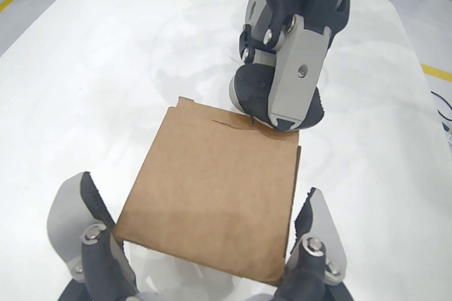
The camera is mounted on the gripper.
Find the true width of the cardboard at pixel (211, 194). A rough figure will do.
I'd estimate 8 centimeters.
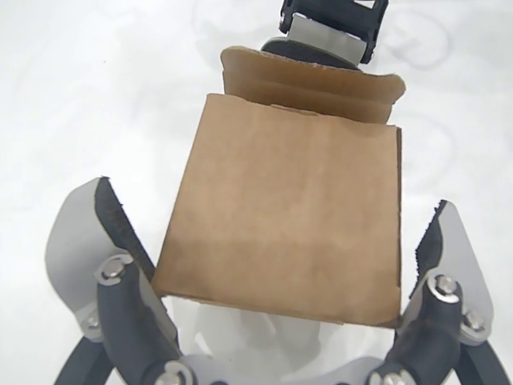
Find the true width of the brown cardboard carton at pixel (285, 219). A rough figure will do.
I'd estimate 8 centimeters.
